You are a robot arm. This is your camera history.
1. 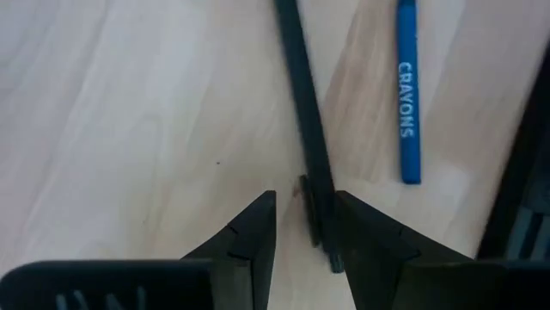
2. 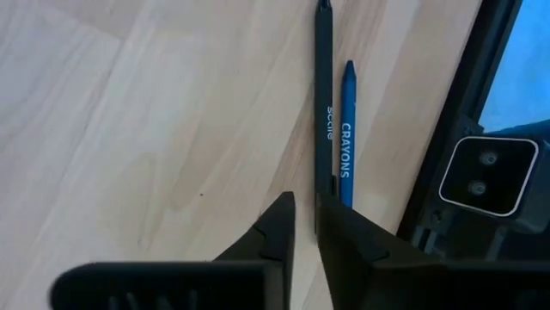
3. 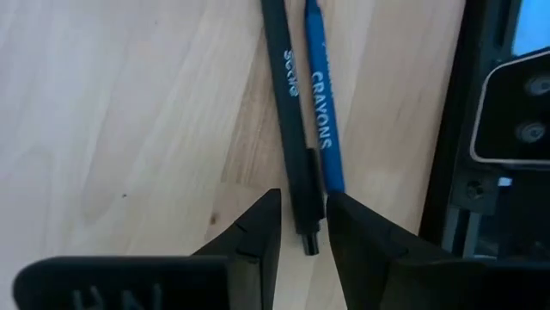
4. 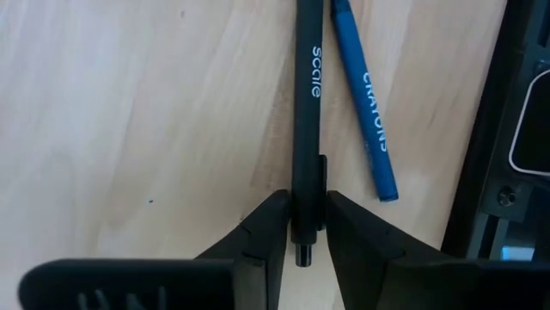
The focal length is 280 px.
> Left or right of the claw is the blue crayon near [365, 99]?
For the blue crayon near [365, 99], it's right.
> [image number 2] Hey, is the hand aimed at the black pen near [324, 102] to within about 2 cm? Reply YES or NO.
NO
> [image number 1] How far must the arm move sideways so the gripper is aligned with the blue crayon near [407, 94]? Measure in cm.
Around 4.4 cm right.
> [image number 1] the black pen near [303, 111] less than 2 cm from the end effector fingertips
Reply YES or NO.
NO
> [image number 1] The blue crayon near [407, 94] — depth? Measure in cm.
Close to 11.7 cm.
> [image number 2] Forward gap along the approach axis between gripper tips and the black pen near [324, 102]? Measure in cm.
About 5.9 cm along the axis.
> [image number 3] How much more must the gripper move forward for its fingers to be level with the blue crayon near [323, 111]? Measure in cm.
About 1.6 cm along the axis.
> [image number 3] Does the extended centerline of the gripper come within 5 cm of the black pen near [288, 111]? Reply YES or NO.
YES
